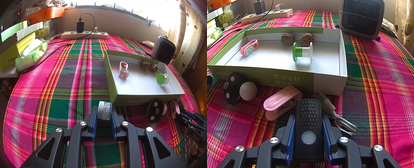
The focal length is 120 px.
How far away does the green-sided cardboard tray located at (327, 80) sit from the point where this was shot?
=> 12.9 cm.
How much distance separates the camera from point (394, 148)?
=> 9.4 cm.
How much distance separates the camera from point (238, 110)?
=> 13.1 cm.
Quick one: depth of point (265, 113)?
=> 12.3 cm.
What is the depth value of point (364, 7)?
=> 21.0 cm.
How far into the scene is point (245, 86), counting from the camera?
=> 13.1 cm.
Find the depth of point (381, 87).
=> 15.9 cm.
